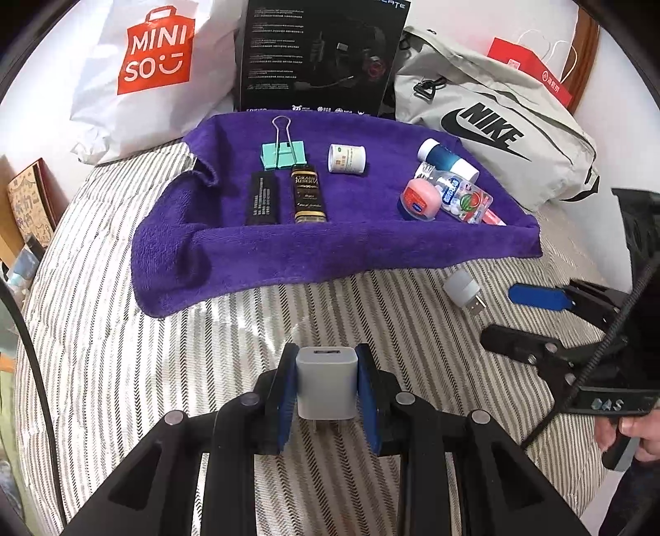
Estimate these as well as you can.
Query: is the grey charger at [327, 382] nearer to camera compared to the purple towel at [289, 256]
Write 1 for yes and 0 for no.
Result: 1
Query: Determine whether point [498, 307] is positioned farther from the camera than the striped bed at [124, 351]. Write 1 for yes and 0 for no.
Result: 1
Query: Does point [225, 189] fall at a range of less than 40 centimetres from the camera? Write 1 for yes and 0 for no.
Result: 1
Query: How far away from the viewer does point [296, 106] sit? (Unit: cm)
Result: 29 centimetres.
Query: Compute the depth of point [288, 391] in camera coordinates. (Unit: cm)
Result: 9 centimetres.
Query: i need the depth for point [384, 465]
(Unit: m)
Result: 0.11 metres.
